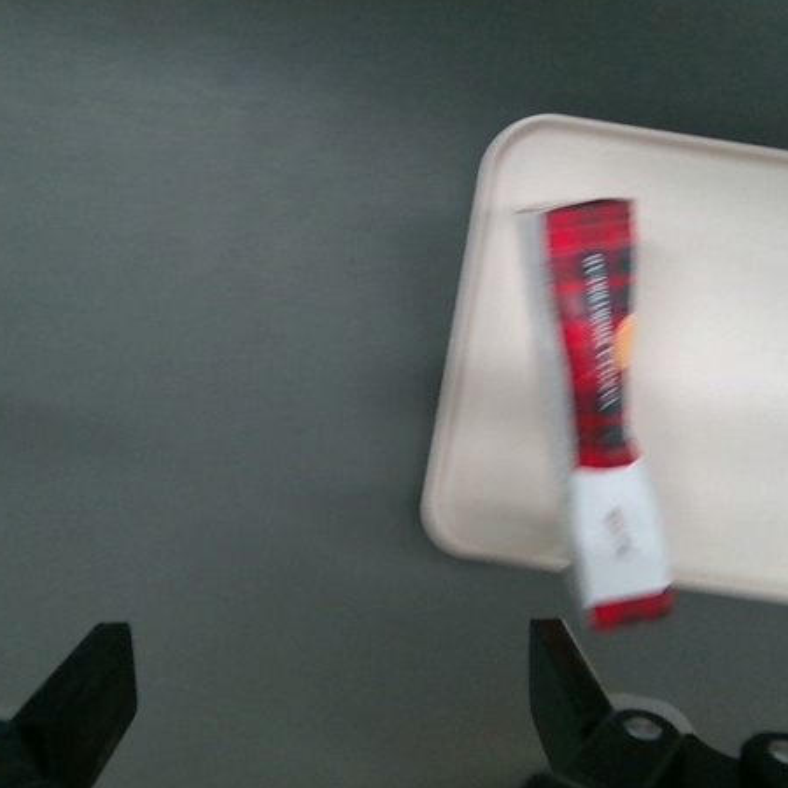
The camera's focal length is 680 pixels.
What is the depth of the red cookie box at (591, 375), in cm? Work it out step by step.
True span ~ 21.5 cm
Opposite edges: (574, 204), (616, 624)
Span in pixels = sqrt((616 - 574)**2 + (624 - 204)**2) = 422 px
Depth = focal length * true span / span in pixels = 680 * 21.5 / 422 = 34.6 cm
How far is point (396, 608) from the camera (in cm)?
45.2
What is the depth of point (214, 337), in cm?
41.1
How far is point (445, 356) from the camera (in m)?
0.410
